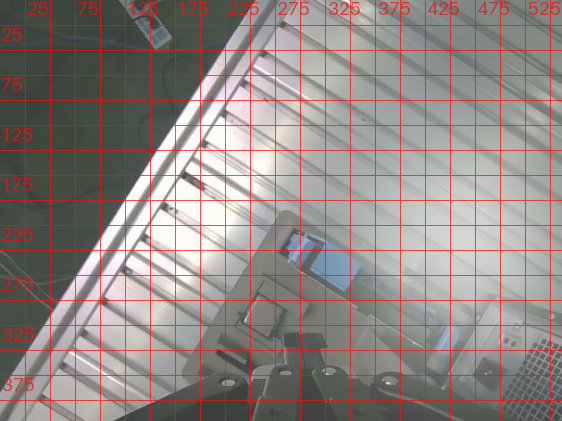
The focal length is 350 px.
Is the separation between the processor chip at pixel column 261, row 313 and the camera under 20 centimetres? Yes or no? no
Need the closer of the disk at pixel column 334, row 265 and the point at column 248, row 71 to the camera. the disk at pixel column 334, row 265
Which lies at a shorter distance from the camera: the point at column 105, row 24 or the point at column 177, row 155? the point at column 177, row 155
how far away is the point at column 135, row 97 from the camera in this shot 121.1 centimetres
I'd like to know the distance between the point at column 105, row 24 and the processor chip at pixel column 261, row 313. 128.9 centimetres
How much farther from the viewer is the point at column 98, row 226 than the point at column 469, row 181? 80.7 centimetres
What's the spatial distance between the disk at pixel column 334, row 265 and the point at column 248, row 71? 26.3 centimetres
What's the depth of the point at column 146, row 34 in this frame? 120.7 centimetres
